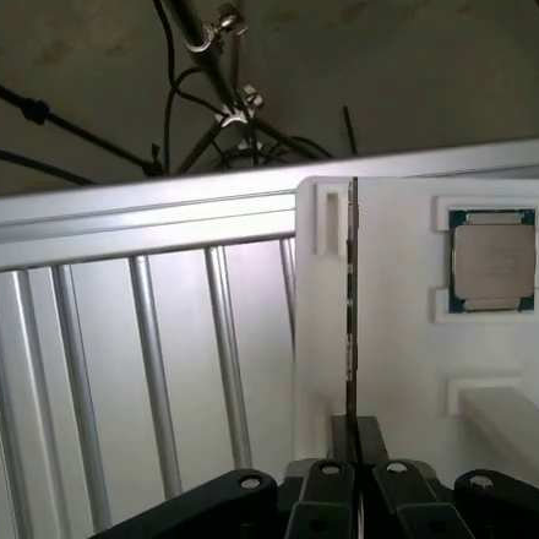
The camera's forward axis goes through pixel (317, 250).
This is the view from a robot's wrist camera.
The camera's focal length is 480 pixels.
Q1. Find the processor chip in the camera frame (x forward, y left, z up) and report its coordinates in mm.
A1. (242, -89, 4)

